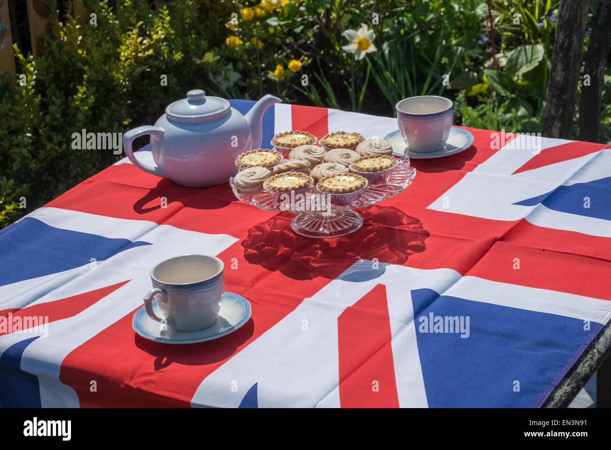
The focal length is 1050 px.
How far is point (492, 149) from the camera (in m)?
1.78
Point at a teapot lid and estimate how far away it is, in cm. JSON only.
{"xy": [197, 108], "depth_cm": 167.0}
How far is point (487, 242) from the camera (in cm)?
148.2
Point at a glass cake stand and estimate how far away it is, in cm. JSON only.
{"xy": [328, 213], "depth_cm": 156.2}
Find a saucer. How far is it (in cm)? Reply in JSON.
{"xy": [214, 331], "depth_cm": 131.4}
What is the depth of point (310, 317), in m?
1.35
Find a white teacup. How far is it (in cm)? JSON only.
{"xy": [187, 291], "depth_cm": 129.1}
